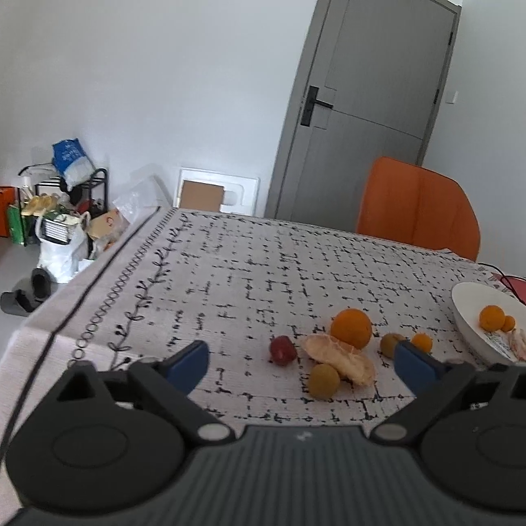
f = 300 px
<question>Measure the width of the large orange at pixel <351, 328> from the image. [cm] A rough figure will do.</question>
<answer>4 centimetres</answer>
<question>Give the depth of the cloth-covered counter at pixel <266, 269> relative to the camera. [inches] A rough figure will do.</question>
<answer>15 inches</answer>
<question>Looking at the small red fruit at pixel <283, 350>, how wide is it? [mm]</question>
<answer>23 millimetres</answer>
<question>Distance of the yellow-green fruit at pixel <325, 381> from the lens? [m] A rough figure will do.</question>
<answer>0.22 metres</answer>
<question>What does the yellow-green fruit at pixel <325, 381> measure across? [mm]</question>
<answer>25 millimetres</answer>
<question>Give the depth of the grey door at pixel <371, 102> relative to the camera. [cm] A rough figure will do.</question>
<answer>154 centimetres</answer>
